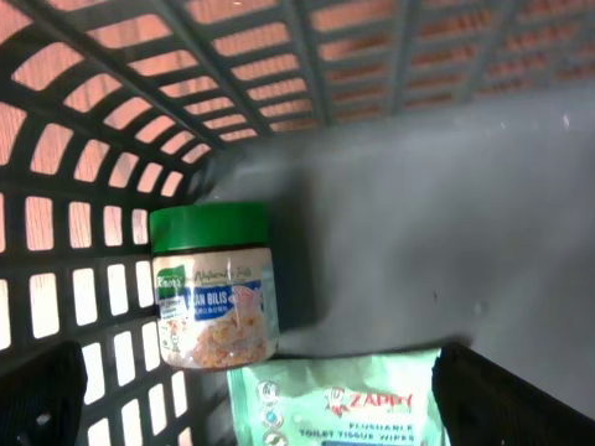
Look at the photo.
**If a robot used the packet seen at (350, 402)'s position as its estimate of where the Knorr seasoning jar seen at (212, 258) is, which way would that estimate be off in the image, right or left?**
right

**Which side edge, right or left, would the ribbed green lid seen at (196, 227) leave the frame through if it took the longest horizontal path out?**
right

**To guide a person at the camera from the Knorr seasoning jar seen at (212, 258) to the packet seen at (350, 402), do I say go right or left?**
right

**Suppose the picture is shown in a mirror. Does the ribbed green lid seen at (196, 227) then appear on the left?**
no

